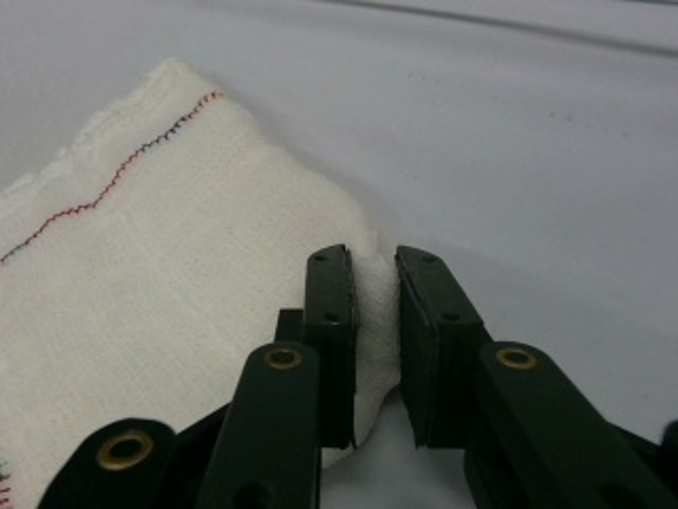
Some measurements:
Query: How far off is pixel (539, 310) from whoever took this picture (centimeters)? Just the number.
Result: 10.8
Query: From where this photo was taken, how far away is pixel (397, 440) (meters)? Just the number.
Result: 0.100
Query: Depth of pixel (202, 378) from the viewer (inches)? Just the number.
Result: 3.6
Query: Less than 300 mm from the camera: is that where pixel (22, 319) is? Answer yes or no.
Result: yes
